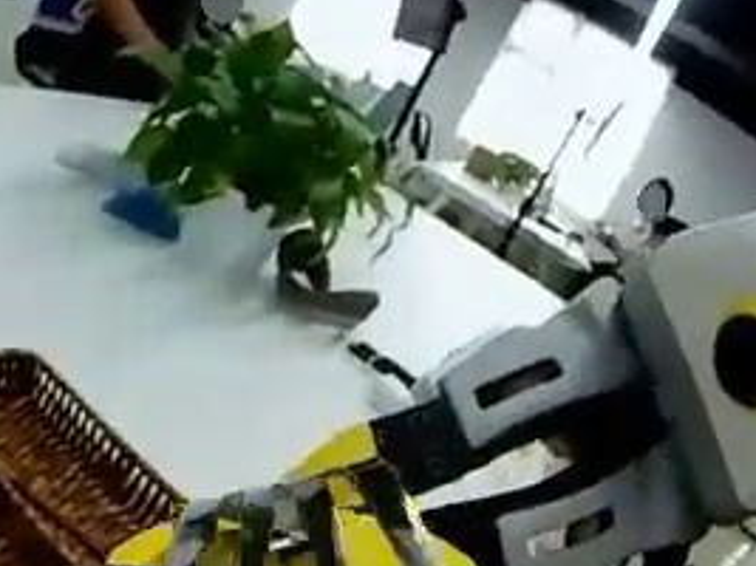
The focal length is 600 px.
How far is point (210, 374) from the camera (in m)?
0.597
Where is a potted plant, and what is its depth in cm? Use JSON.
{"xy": [253, 125], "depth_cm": 68.7}
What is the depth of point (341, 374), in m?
0.724
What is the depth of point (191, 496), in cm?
43.0
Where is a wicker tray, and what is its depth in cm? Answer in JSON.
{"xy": [21, 465], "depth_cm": 36.7}
